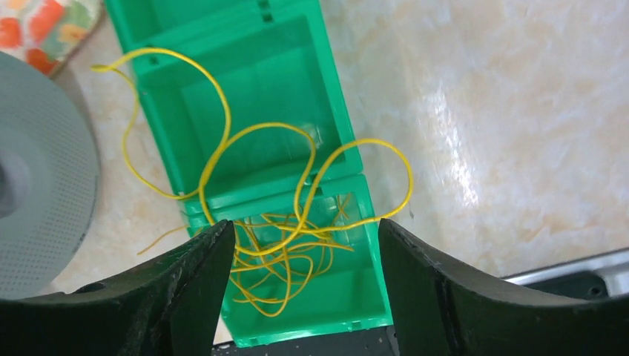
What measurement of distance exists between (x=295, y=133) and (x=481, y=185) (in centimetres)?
17.5

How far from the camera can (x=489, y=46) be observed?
0.263 m

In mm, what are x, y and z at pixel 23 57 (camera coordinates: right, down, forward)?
(-284, -120, 309)

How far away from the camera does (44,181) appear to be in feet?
0.888

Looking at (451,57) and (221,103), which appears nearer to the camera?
(451,57)

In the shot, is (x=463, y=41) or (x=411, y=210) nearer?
(x=463, y=41)

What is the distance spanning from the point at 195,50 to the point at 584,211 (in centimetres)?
34.7

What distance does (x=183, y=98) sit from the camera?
298 millimetres

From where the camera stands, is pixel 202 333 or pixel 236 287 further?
pixel 236 287

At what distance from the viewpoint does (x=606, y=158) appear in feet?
0.877

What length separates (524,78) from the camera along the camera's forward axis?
264mm

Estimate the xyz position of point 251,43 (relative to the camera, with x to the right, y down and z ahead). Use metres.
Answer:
(-0.047, -0.101, 0.236)

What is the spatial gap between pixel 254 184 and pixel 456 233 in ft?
0.635

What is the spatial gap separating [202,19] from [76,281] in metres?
0.357

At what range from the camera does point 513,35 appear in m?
0.258

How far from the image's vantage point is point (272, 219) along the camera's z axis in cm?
31.6

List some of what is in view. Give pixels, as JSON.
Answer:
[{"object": "yellow cables", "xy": [267, 254]}]

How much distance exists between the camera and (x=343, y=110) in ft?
0.705
